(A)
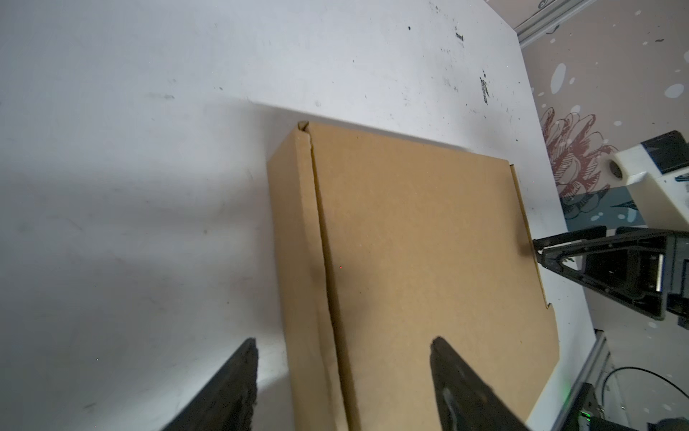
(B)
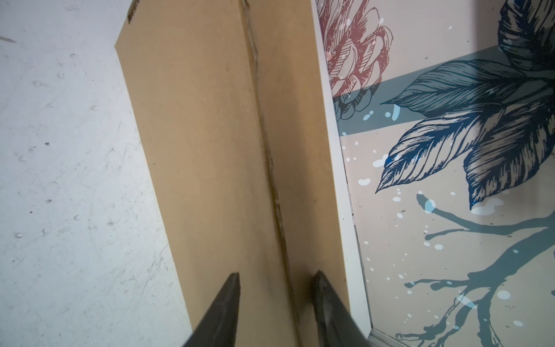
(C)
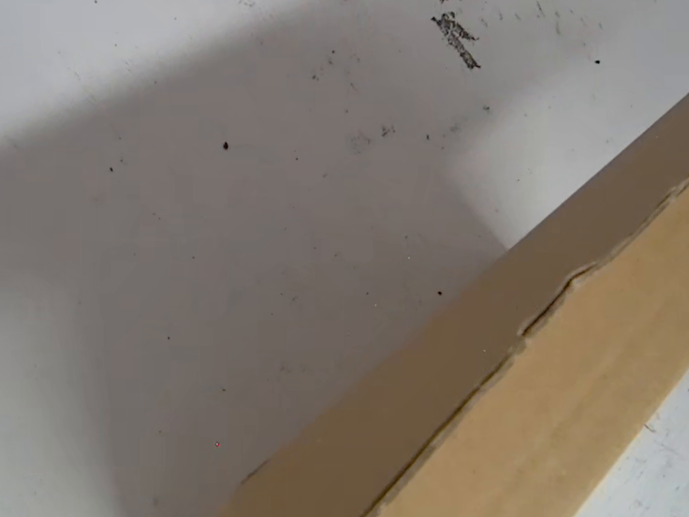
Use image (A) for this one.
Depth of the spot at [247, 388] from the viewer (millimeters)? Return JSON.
{"estimate_mm": 83}
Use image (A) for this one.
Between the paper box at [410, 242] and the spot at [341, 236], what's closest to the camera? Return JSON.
{"estimate": "spot at [341, 236]"}
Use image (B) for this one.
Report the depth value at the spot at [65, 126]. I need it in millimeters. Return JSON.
{"estimate_mm": 152}
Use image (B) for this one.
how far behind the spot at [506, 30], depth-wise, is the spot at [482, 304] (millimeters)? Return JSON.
{"estimate_mm": 113}
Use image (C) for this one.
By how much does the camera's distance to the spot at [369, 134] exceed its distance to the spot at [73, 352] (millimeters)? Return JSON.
{"estimate_mm": 130}
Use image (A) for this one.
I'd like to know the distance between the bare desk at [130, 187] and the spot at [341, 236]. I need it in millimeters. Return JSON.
{"estimate_mm": 108}
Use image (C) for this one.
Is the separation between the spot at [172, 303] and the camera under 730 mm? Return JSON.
{"estimate": true}
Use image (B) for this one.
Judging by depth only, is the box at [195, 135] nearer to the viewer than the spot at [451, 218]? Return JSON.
{"estimate": true}
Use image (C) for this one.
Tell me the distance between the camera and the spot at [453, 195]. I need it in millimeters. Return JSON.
{"estimate_mm": 416}
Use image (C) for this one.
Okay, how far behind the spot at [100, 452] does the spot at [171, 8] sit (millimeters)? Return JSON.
{"estimate_mm": 114}
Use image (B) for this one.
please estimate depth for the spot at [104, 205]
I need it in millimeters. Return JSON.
{"estimate_mm": 167}
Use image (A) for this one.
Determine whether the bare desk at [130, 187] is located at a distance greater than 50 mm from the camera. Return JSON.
{"estimate": true}
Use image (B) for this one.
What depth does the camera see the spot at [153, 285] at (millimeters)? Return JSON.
{"estimate_mm": 191}
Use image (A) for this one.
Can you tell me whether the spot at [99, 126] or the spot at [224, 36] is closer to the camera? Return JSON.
{"estimate": "spot at [99, 126]"}
